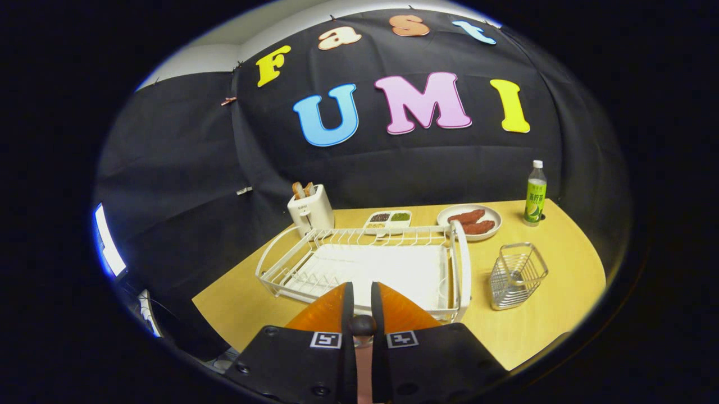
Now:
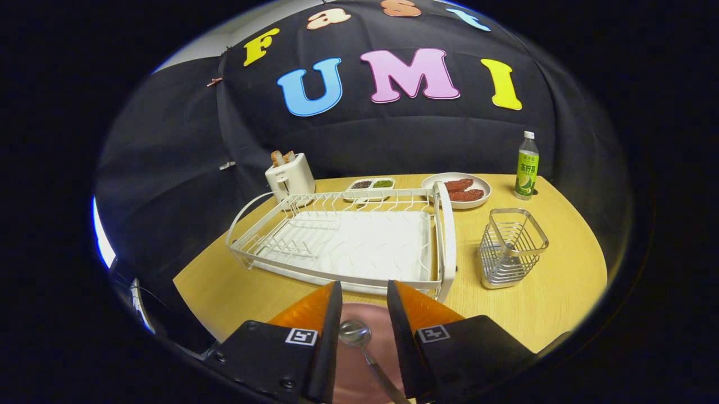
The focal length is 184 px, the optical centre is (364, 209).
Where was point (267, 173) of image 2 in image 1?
[289, 205]
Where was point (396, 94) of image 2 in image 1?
[411, 125]
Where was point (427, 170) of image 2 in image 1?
[441, 200]
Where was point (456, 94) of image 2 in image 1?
[468, 122]
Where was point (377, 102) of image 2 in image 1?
[393, 133]
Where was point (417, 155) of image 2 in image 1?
[431, 185]
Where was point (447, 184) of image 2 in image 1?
[461, 217]
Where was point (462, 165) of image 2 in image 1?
[474, 192]
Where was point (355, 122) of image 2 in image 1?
[372, 154]
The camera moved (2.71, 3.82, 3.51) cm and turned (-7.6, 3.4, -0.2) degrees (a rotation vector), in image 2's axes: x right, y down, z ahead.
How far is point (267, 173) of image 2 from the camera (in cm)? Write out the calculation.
Match in image 1: (289, 205)
Lens distortion: too large to triangulate
Depth ≈ 50.3 cm
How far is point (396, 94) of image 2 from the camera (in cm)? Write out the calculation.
Match in image 1: (411, 125)
Lens distortion: too large to triangulate
Depth ≈ 55.4 cm
